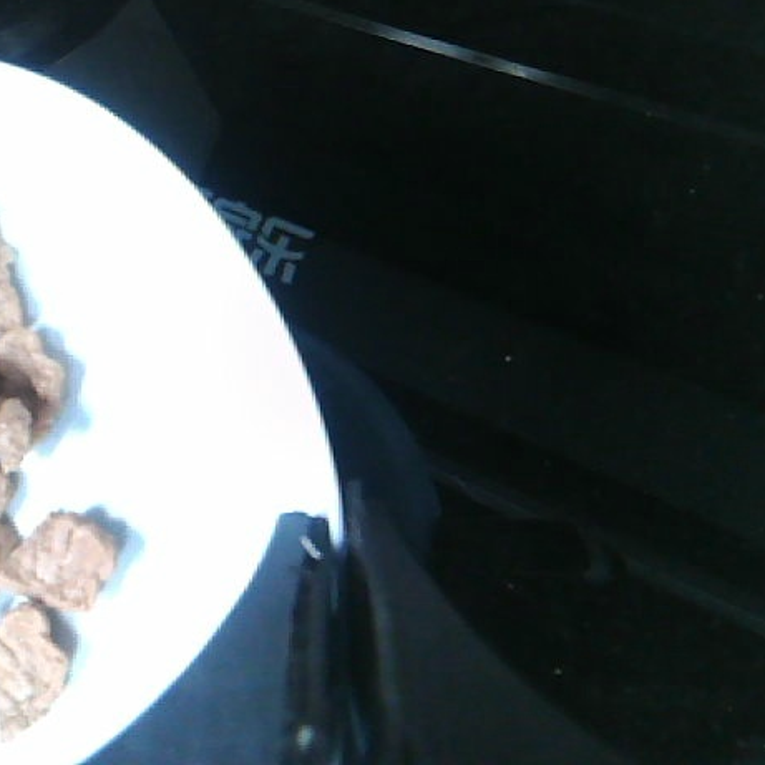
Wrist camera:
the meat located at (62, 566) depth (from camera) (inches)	5.4
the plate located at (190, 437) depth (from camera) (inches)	5.2
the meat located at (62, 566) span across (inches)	0.6
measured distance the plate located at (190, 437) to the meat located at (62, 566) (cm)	3.2
